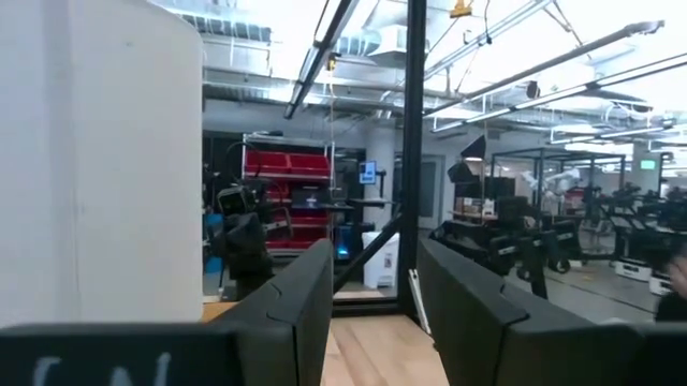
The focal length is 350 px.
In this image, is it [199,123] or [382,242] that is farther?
[382,242]

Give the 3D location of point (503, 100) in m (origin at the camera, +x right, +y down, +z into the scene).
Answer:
(2.223, -1.362, 4.881)

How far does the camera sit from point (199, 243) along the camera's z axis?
0.956 feet

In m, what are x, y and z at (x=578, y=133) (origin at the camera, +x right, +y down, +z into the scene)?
(3.234, -0.883, 4.810)

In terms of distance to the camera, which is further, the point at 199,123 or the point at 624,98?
the point at 624,98

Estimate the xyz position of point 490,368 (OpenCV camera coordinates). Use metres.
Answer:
(0.027, 0.032, 0.064)

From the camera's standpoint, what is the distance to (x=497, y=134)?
4918 millimetres

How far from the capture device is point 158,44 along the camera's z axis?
9.49 inches

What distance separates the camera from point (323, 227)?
503.7 centimetres

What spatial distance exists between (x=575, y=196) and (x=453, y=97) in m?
2.202

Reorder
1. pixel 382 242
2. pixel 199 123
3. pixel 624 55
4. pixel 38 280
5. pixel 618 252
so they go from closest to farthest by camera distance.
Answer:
pixel 38 280
pixel 199 123
pixel 382 242
pixel 624 55
pixel 618 252

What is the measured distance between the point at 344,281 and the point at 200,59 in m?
0.622

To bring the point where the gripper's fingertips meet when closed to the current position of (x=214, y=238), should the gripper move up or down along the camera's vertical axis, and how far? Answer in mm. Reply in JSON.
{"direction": "down", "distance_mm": 50}

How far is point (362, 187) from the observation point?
506.5cm

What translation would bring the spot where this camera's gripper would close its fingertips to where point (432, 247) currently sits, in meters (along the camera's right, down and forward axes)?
(0.014, -0.005, -0.012)

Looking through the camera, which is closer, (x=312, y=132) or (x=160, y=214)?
(x=160, y=214)

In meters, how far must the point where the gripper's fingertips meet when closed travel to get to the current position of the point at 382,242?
0.716

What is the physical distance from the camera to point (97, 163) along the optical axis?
0.717 ft

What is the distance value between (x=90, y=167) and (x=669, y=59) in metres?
5.451

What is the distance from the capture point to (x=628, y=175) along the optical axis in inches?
184.86

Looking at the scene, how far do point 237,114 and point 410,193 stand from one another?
4.613m

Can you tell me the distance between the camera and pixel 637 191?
465.0cm

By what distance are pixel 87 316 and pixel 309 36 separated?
4.293 meters

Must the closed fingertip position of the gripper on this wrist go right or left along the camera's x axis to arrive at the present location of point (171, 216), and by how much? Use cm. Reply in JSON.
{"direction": "left", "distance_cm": 13.9}

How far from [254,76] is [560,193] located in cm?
454.0

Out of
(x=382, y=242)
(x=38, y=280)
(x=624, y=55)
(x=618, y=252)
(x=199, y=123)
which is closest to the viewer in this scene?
(x=38, y=280)

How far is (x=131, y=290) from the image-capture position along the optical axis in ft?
0.772
